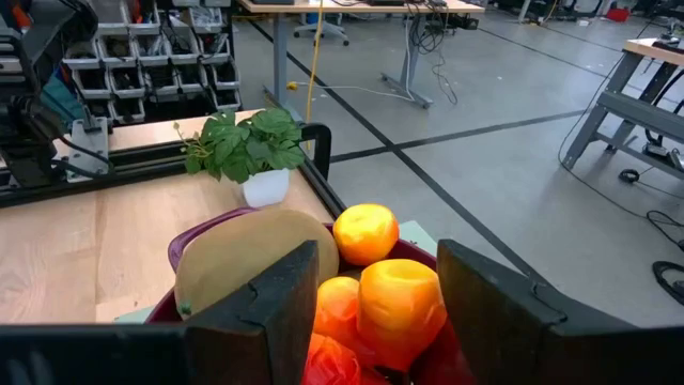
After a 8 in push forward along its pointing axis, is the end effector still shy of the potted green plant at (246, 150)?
yes

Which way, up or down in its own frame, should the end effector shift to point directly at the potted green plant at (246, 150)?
down

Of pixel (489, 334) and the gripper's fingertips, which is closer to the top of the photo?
the gripper's fingertips

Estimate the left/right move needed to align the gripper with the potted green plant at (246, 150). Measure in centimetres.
left by 13.3 cm

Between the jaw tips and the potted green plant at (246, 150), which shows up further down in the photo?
the jaw tips

